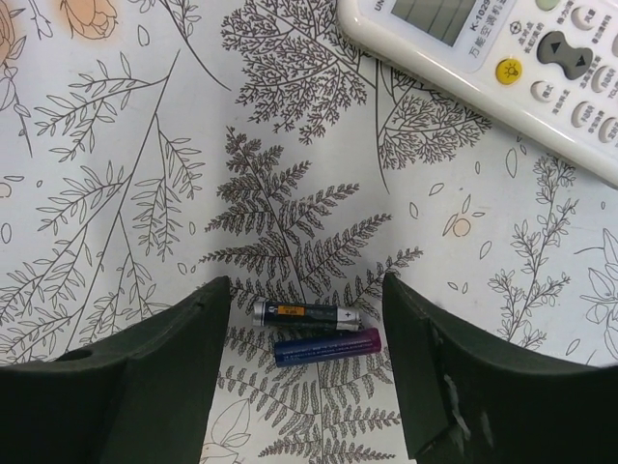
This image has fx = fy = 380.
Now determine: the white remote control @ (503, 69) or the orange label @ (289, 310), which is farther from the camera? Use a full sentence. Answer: Between the white remote control @ (503, 69) and the orange label @ (289, 310), the one lying at greater depth is the orange label.
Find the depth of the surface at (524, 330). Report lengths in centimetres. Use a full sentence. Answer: Along the camera's viewing axis, the surface at (524, 330) is 16.3 centimeters out.
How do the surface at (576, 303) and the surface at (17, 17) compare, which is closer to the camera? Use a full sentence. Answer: Between the surface at (576, 303) and the surface at (17, 17), the one that comes first in depth is the surface at (17, 17).
